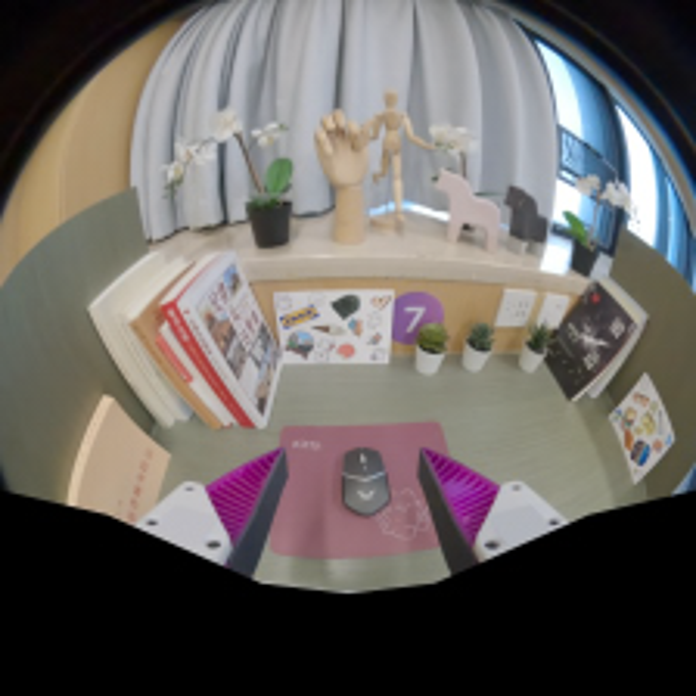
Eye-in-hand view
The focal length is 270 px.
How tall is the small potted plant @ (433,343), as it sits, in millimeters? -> 92 mm.
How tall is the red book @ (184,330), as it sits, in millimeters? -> 244 mm.
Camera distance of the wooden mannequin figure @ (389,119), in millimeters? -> 393 mm.
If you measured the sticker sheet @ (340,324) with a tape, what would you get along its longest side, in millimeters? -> 211 mm.
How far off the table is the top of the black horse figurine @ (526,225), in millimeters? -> 357 mm.
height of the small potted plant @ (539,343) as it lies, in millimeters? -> 104 mm.
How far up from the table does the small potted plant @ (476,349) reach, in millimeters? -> 99 mm.
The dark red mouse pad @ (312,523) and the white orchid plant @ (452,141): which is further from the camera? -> The white orchid plant.
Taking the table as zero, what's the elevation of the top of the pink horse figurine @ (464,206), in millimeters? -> 348 mm.
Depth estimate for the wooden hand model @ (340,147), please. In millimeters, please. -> 360 mm.
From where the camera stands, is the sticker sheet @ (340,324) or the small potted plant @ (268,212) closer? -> The small potted plant.
